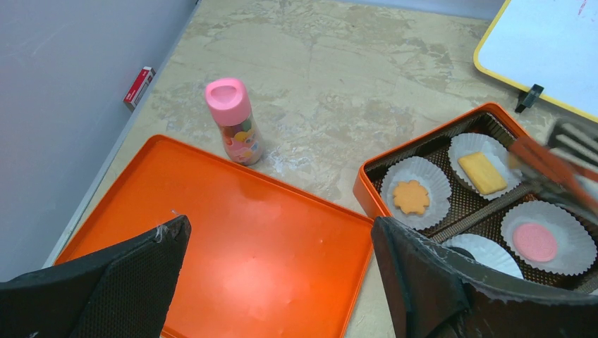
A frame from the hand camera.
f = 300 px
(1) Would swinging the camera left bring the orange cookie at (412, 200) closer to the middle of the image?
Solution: no
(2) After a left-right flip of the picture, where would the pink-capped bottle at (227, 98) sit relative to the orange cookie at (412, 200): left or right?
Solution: right
